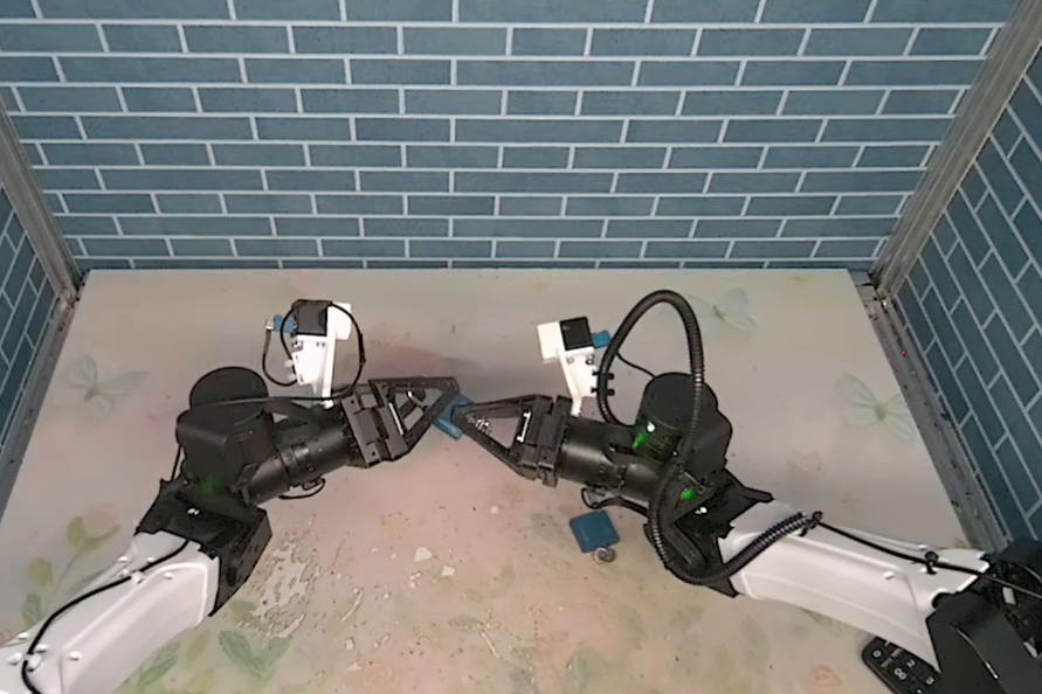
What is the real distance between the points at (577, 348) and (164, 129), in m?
0.633
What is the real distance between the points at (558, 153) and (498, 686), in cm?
64.7
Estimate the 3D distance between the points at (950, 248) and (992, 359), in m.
0.174
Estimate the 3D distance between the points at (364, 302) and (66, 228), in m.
0.428
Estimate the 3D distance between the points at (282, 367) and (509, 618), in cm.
39.4
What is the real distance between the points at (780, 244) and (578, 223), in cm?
30.1
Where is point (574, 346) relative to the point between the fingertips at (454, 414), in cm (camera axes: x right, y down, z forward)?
10.6, -6.1, -1.5
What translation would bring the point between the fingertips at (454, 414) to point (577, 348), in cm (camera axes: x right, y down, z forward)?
10.8, -5.9, -1.5
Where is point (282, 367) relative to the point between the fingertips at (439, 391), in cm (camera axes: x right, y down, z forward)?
-13.0, -2.3, -4.9
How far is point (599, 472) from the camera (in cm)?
72.0
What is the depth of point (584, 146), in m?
1.102
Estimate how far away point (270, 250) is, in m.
1.239
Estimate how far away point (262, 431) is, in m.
0.637
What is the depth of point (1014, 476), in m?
1.016
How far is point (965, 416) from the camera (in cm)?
110.5
